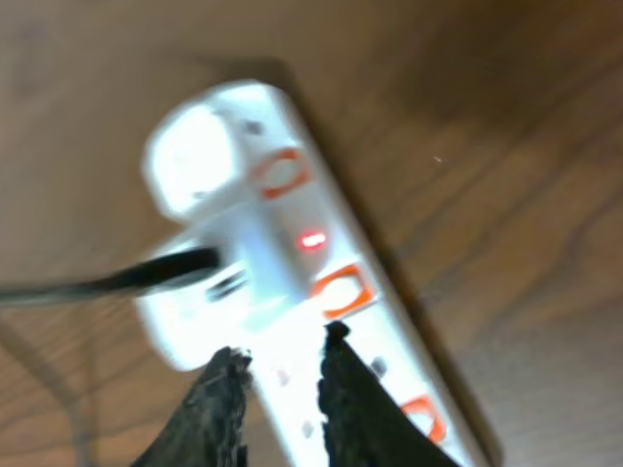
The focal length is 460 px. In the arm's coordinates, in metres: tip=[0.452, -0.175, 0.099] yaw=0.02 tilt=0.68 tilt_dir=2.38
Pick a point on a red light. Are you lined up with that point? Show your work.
Red light: pixel (313, 240)
Going straight down, the gripper lands at: (387, 313)
Offset right in the picture: about -0.029 m
Offset up in the picture: about 0.029 m
Picture right, in the arm's axes = (cos(yaw), sin(yaw)) = (cos(0.02), sin(0.02)) = (1.000, 0.020)
Picture up, in the arm's axes = (-sin(yaw), cos(yaw)) = (-0.020, 1.000)
Move = offset right * picture right + offset up * picture up = -0.029 * (1.000, 0.020) + 0.029 * (-0.020, 1.000) = (-0.030, 0.028) m
Target = tip + move = (0.452, -0.175) + (-0.030, 0.028) = (0.422, -0.147) m
Length of the move = sqrt((-0.030)^2 + 0.028^2) = 0.041 m
Lined up (within 0.02 m)? 0.041 >= 0.02, so no
